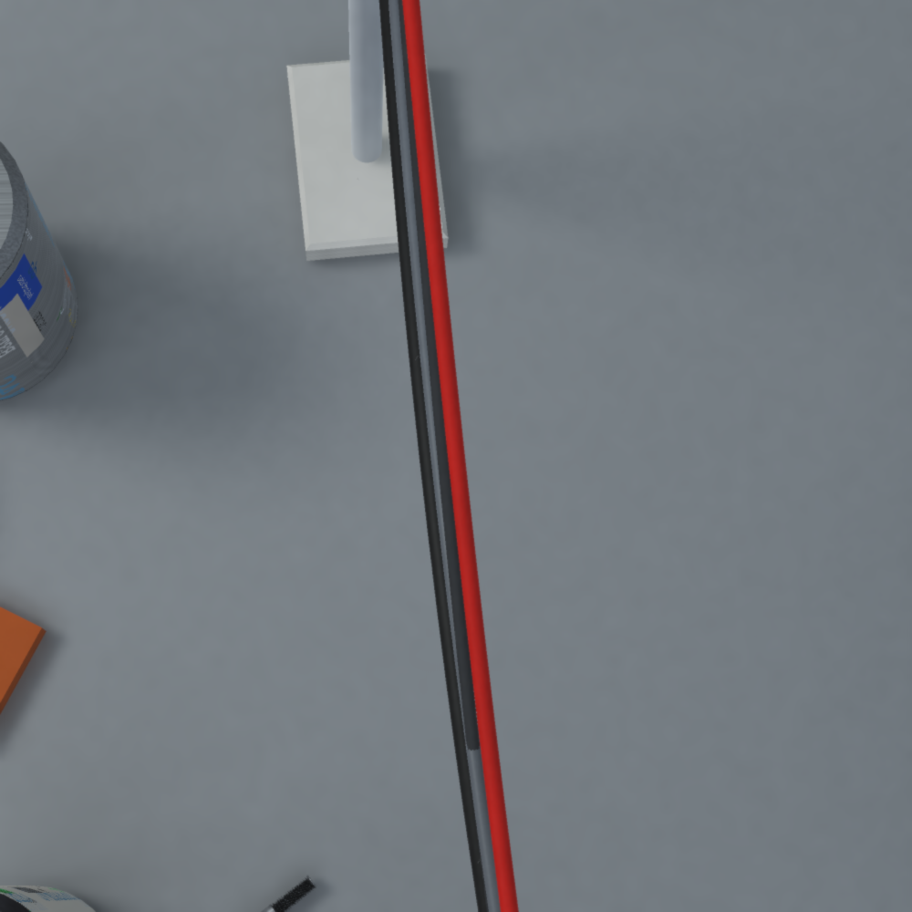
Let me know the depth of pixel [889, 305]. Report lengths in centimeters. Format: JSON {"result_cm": 69.0}
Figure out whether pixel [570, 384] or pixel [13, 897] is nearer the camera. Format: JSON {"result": "pixel [13, 897]"}
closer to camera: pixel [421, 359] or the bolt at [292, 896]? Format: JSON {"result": "pixel [421, 359]"}
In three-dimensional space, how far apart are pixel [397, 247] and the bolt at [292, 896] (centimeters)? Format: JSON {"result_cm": 25.1}
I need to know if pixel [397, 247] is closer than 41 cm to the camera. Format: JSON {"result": false}
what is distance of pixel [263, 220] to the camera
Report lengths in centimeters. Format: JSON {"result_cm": 68.6}
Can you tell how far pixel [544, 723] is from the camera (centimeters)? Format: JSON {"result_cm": 64.3}
